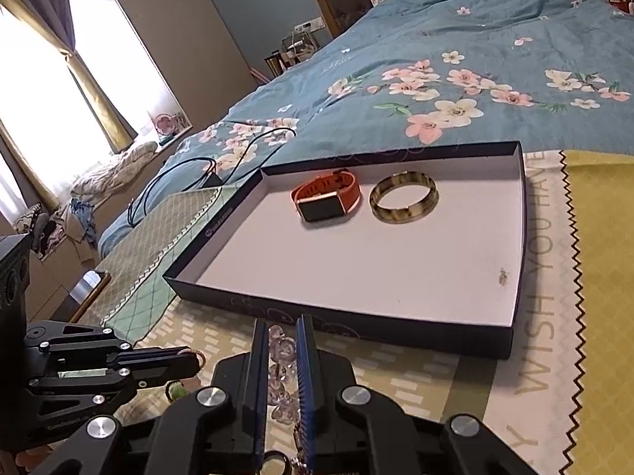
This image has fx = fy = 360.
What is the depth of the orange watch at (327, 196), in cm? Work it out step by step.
Actual size ~ 6.2 cm
Opposite edges: (296, 206), (359, 187)
Apparent size = sqrt((359 - 296)**2 + (206 - 187)**2) = 66 px
Distance from the camera = focal length * actual size / apparent size = 360 * 6.2 / 66 = 33.8 cm
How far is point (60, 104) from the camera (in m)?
2.080
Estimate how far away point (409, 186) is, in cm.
31.5
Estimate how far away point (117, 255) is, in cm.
51.6
